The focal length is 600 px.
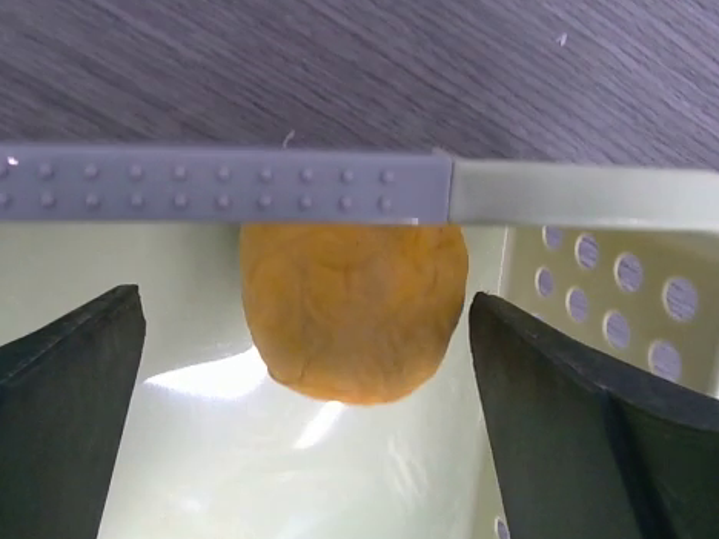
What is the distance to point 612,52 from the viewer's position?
7.15 inches

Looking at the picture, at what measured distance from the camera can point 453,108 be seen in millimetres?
176

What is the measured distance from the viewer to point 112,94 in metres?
0.153

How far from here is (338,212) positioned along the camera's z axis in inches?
3.59

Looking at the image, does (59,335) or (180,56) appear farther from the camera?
(180,56)

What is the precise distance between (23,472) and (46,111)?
102mm

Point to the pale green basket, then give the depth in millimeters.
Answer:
(590, 191), 101 millimeters

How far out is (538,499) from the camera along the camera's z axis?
0.361 ft

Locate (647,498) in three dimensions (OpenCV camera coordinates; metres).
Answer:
(0.034, 0.027, 0.076)

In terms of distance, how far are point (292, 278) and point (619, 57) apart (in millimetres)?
126

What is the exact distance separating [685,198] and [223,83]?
4.45 inches

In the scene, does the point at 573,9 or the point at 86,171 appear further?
the point at 573,9

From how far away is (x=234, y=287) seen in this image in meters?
0.178

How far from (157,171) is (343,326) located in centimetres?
5.9

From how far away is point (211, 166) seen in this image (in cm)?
8.5

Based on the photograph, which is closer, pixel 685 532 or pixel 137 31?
pixel 685 532

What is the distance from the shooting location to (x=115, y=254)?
0.166 metres

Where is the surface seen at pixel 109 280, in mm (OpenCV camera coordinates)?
(-72, 3, 169)
